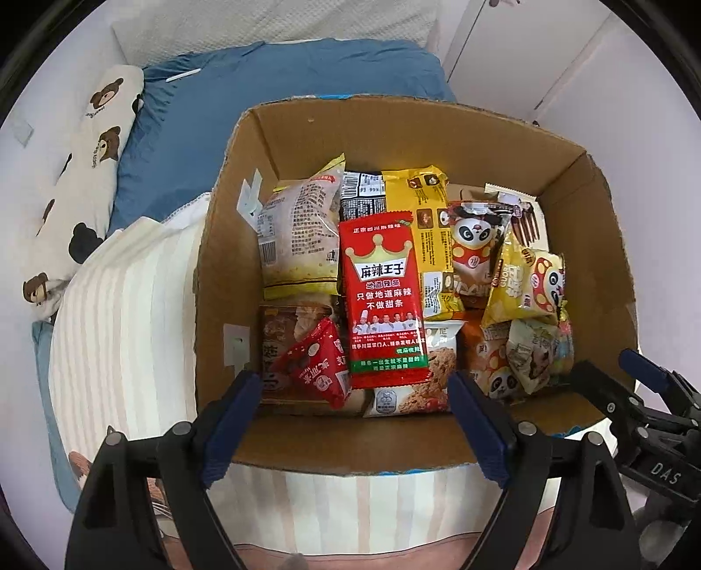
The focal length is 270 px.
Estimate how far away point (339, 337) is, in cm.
20.1
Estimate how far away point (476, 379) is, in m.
0.190
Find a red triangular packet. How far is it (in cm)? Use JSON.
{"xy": [313, 366], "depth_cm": 18.5}
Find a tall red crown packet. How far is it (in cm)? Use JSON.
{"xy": [383, 302], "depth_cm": 19.2}
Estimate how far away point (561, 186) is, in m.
0.207
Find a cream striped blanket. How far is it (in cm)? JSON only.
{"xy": [122, 315], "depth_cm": 19.9}
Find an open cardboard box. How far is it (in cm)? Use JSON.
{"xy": [394, 131], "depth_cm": 19.0}
